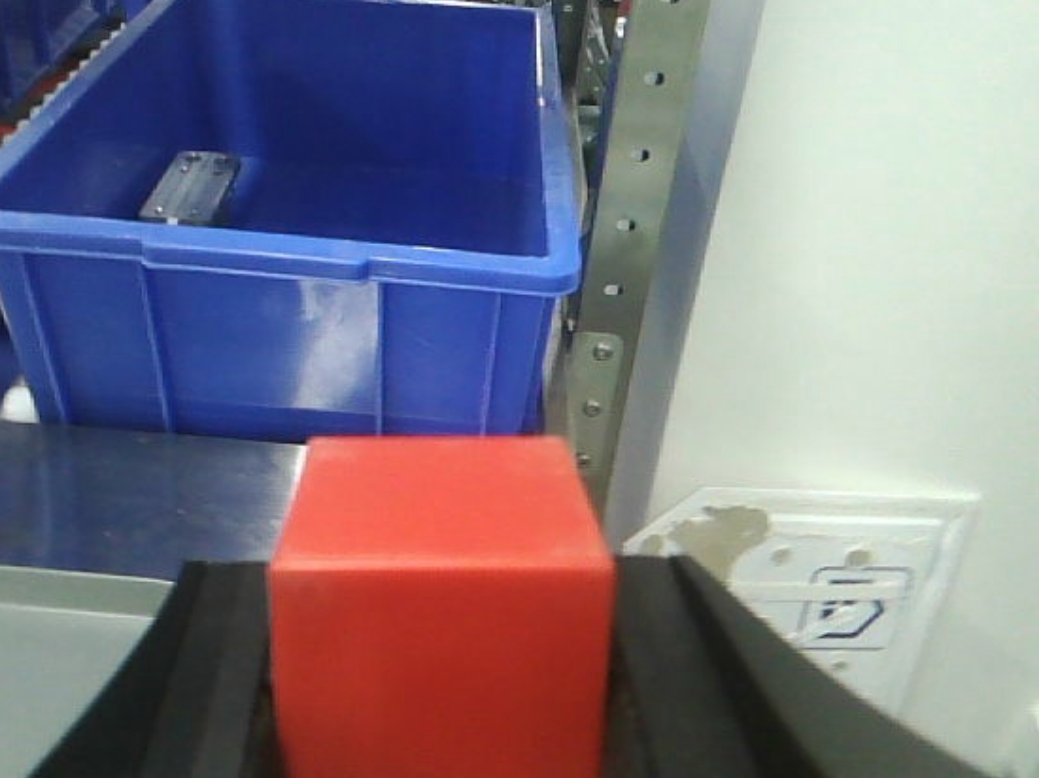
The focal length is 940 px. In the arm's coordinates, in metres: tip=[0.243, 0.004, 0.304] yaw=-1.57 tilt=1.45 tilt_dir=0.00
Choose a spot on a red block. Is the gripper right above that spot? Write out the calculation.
Red block: pixel (444, 588)
Spot straight below the gripper: (434, 604)
Gap right in the image ≈ 0.000 m
Gap up in the image ≈ -0.022 m
Image right, in the arm's axes = (cos(yaw), sin(yaw)) = (cos(-1.57), sin(-1.57)) = (0.001, -1.000)
Image up, in the arm's axes = (-sin(yaw), cos(yaw)) = (1.000, 0.001)
Move = gap right * image right + gap up * image up = 0.000 * (0.001, -1.000) + (-0.022) * (1.000, 0.001) = (-0.022, 0.000) m
New position = tip + move = (0.243, 0.004) + (-0.022, 0.000) = (0.221, 0.004) m
Distance to move = sqrt((-0.022)^2 + 0.000^2) = 0.022 m
Lined up (within 0.02 m)? 0.022 >= 0.02, so no
